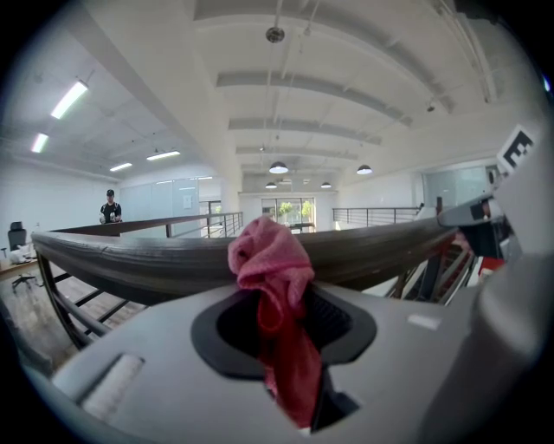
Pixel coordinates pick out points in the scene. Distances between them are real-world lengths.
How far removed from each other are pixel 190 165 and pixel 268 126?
126.12 inches

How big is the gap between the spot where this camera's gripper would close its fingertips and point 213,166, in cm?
327.7

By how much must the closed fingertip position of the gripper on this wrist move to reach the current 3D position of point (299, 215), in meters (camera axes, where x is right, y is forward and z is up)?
(1.336, 7.745, -0.005)

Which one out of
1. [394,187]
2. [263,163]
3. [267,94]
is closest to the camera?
[267,94]

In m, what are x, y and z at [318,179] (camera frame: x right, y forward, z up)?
(2.297, 6.947, 1.943)

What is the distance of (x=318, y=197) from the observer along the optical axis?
759.5 centimetres

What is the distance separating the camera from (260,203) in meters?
7.52

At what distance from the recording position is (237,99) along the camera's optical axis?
7.883ft

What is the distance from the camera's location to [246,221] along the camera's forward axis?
7.46 metres

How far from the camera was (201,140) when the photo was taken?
177.8 centimetres

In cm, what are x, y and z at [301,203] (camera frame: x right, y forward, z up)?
(145.1, 783.8, 68.9)

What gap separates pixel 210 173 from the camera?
14.286ft

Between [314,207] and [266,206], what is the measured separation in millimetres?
2903

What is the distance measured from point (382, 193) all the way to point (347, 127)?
9.780ft

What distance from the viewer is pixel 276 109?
2874 mm

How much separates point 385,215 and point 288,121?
16.433 ft

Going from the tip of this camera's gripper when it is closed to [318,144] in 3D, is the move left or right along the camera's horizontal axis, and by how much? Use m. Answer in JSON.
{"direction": "right", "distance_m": 1.614}

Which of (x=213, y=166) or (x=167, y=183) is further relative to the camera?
(x=167, y=183)

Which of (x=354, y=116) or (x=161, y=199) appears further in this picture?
(x=161, y=199)

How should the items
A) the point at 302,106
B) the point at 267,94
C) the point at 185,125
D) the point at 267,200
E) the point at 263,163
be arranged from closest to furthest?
the point at 185,125
the point at 267,94
the point at 302,106
the point at 263,163
the point at 267,200

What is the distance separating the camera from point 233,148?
4.33 meters

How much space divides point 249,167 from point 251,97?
13.112 feet

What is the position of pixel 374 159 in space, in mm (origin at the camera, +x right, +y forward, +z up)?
(4070, 4476, 2341)

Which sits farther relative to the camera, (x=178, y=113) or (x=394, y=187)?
(x=394, y=187)

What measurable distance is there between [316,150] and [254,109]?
311.8 cm

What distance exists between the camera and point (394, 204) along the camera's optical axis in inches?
153.61
